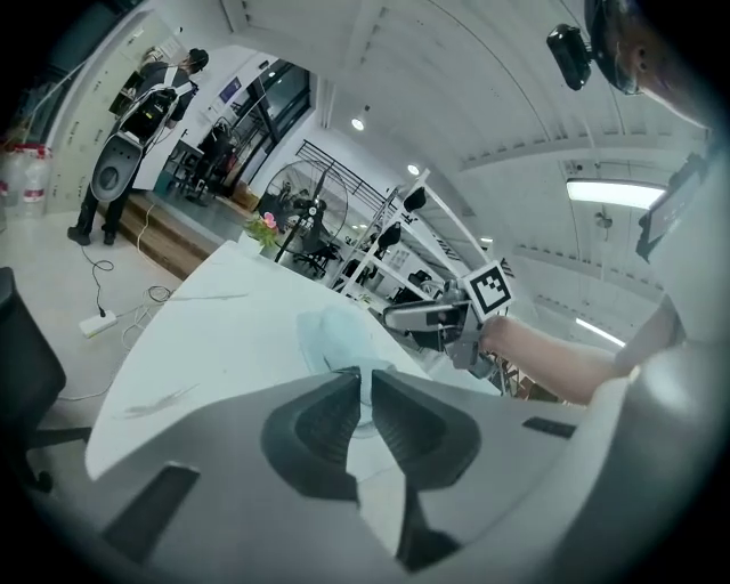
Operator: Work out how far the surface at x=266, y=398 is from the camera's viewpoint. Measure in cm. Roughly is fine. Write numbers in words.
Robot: six centimetres
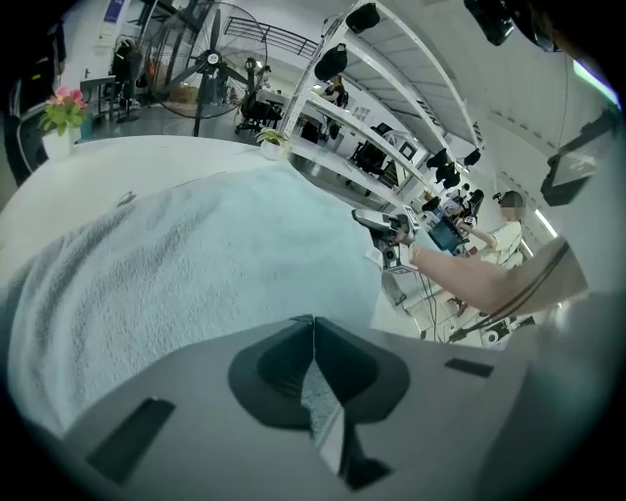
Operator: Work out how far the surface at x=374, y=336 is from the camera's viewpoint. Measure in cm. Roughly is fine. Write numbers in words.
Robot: seven centimetres
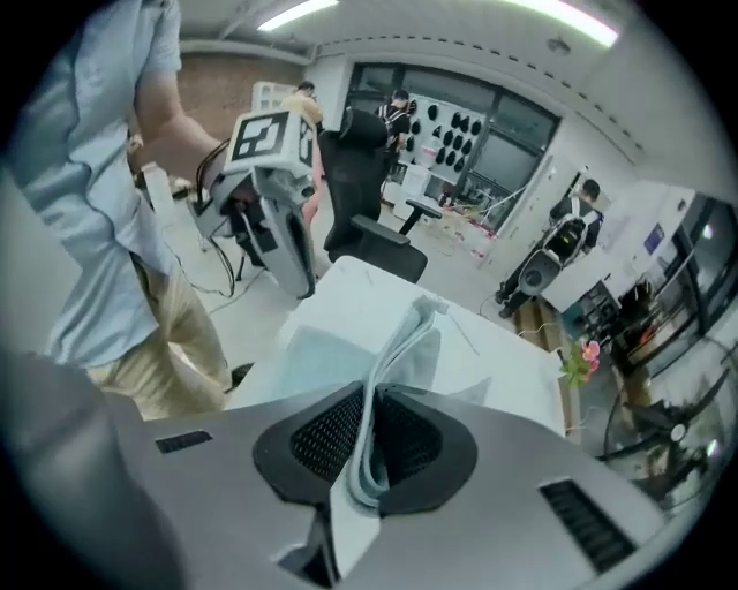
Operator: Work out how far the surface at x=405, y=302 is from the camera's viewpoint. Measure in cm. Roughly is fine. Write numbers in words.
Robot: thirty-six centimetres
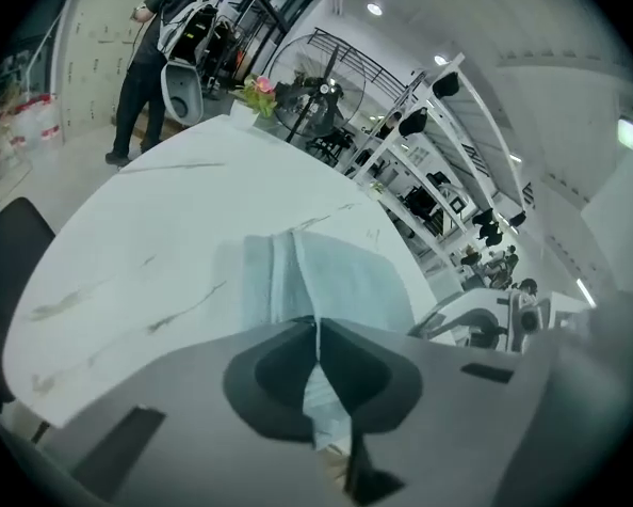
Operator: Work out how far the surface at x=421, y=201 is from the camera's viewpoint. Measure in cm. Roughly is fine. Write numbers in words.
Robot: two hundred thirty-five centimetres
